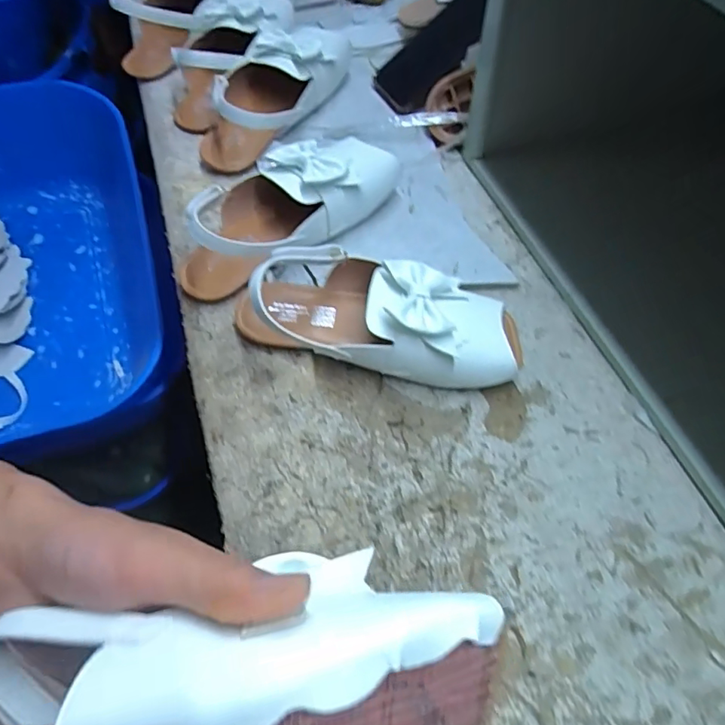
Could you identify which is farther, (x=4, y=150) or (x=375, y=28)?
(x=4, y=150)

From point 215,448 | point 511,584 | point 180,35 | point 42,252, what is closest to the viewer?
point 511,584

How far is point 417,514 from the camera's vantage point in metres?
0.334

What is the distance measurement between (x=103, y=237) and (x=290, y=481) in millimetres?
737

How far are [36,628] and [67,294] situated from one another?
2.593 feet

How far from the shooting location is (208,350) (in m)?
0.399

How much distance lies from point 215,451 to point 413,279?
184 mm

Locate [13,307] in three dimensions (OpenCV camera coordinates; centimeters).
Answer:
(-54.8, -8.7, 80.0)

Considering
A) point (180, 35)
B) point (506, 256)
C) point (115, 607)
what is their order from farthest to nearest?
point (180, 35), point (506, 256), point (115, 607)

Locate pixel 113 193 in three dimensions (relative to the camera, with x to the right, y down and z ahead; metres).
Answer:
(-0.438, -0.297, 0.894)

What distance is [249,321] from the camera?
0.395m

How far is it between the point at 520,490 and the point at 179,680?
0.244 m

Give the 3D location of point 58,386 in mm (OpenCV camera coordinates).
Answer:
(-474, 37, 793)

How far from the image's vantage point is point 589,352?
394 millimetres

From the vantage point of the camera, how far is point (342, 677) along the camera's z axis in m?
0.163

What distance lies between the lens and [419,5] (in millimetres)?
598

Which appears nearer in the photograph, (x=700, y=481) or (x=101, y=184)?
(x=700, y=481)

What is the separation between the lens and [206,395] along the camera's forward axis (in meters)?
0.380

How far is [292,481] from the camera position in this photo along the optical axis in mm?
344

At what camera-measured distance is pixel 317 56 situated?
49.8cm

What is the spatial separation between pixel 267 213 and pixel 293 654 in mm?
390

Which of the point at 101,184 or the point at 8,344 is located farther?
the point at 101,184

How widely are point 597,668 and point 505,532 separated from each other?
0.085m
